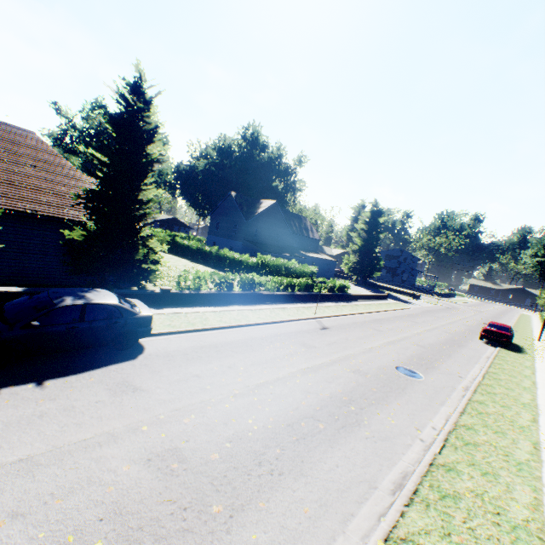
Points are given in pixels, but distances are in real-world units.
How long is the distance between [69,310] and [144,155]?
27.0 ft

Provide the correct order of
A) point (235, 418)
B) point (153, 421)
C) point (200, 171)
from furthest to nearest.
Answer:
point (200, 171) > point (235, 418) > point (153, 421)

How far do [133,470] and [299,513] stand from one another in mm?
2940

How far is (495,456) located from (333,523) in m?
5.39

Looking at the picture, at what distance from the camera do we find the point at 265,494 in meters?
4.80

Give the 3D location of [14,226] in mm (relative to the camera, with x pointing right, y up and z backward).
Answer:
(-11816, 2090, -12500)

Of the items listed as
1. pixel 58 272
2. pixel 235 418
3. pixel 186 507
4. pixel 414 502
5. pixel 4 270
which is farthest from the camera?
pixel 58 272

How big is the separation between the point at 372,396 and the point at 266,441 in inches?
183

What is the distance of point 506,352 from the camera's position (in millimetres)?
19125

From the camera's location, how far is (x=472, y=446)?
728 cm

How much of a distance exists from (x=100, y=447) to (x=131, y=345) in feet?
13.9

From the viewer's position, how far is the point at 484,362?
1609cm

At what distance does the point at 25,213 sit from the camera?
12.5 metres

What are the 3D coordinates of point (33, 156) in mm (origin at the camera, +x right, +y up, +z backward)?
(-12943, 6298, -14766)

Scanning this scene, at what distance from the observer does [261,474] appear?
5191 mm

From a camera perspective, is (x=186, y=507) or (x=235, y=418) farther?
(x=235, y=418)

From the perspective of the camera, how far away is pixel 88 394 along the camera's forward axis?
6.40 metres

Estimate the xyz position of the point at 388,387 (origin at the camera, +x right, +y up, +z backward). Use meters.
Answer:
(4.28, -4.25, -10.03)

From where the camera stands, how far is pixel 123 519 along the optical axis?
12.9 ft

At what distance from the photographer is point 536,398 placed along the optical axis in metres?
11.7

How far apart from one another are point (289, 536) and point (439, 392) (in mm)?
8889

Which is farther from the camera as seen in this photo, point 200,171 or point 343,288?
point 200,171

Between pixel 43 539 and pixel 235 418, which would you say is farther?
pixel 235 418
